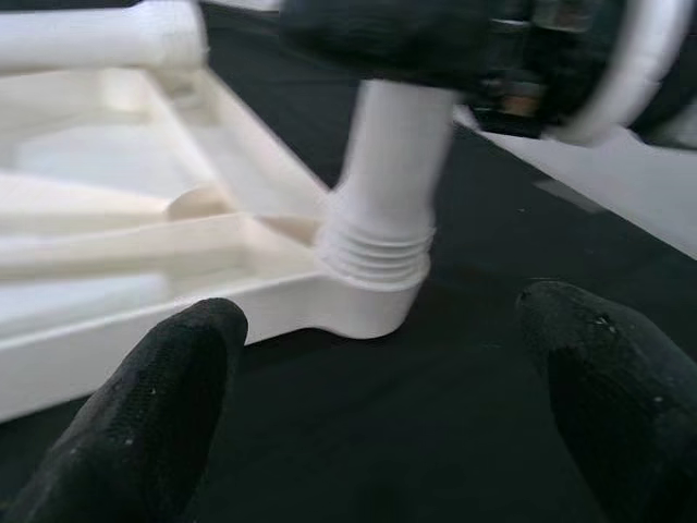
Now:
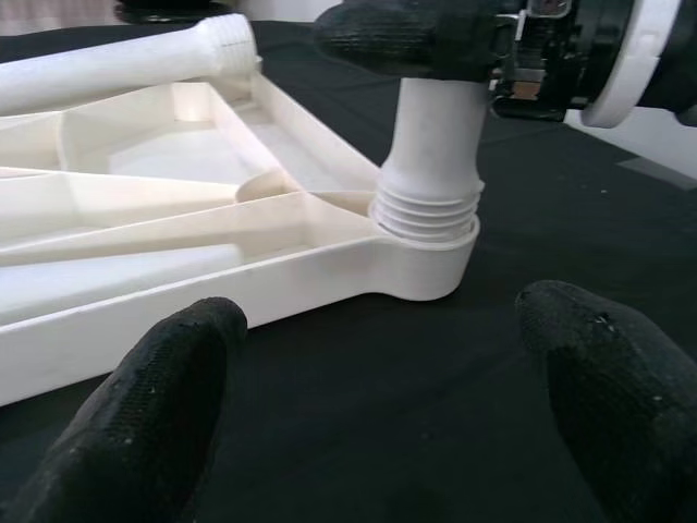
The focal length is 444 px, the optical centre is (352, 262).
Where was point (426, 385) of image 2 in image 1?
[365, 432]
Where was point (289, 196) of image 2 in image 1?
[227, 218]
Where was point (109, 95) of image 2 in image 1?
[23, 73]
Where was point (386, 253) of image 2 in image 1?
[331, 290]
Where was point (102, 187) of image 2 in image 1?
[8, 189]
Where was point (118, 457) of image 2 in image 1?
on the gripper
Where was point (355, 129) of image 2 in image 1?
[301, 139]
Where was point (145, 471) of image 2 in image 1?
on the gripper
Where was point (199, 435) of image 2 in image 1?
on the gripper
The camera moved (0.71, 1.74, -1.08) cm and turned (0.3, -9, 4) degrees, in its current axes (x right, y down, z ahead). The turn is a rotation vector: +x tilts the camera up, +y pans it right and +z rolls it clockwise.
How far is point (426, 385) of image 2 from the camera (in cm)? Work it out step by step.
In image 1: (365, 432)
Lens distortion: small
Corrected for the turn = (365, 432) rotated by (-0.3, 9, -4) degrees = (448, 434)
Parallax in y = 434 - 385 = 49 px
Pixels from centre = 434 - 262 = 172 px
Depth = (focal length * move down - pixels from centre * move ahead) / parallax = (444 * 1.74 - 172 * (-1.08)) / 49 = (772.56 - (-185.76)) / 49 = 958.32 / 49 = 19.6 cm
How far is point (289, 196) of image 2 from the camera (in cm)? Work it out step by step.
In image 1: (227, 218)
Lens distortion: small
Corrected for the turn = (227, 218) rotated by (-0.3, 9, -4) degrees = (297, 228)
Parallax in y = 228 - 196 = 32 px
Pixels from centre = 228 - 262 = -34 px
Depth = (focal length * move down - pixels from centre * move ahead) / parallax = (444 * 1.74 - (-34) * (-1.08)) / 32 = (772.56 - 36.72) / 32 = 735.84 / 32 = 23.0 cm
